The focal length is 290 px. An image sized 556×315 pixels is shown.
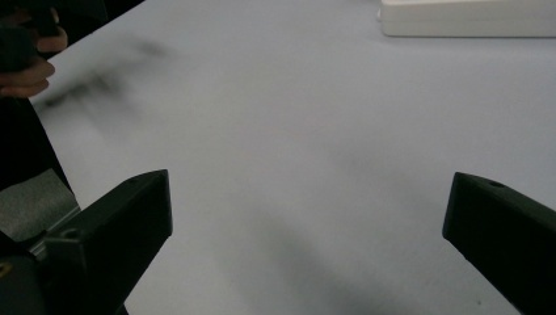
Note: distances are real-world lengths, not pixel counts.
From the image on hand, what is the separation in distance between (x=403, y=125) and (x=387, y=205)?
0.059m

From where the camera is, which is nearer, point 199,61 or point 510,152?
point 510,152

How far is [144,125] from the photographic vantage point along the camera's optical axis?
27.4 cm

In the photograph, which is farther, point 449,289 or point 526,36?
point 526,36

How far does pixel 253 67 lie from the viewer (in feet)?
0.905

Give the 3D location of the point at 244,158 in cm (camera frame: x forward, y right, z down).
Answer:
(20.9, -2.4, 0.1)

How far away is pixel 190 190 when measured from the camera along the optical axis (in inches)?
8.09

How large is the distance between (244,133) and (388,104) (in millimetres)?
108

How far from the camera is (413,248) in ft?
0.452

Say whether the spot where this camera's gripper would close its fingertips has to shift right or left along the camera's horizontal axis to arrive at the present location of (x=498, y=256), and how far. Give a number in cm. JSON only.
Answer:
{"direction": "right", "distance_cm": 4.8}

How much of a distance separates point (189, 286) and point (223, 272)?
22 mm

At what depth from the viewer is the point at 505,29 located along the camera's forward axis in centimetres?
19.7

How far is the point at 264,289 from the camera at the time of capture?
5.84 inches

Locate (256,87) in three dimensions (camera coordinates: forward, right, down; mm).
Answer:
(256, -19, -63)

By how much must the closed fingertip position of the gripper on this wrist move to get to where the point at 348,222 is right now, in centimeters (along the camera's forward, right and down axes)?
(4.4, 3.0, 2.9)

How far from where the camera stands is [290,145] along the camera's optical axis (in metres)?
0.203

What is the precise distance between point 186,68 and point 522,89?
0.962ft

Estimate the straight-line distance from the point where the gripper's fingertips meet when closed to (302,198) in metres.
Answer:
0.065

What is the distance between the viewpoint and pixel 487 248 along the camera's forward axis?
0.251ft

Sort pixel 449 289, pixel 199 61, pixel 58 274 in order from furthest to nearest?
pixel 199 61, pixel 449 289, pixel 58 274

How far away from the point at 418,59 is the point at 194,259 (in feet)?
0.694

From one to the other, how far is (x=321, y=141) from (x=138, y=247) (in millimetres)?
143

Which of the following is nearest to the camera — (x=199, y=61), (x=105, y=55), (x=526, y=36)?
(x=526, y=36)

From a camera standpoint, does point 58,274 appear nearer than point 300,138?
Yes

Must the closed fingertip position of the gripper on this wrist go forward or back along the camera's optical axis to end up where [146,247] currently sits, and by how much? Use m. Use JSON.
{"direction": "back", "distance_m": 0.035}

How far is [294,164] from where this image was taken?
19.1 centimetres

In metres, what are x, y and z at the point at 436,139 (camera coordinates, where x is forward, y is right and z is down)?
(0.170, 0.095, -0.010)
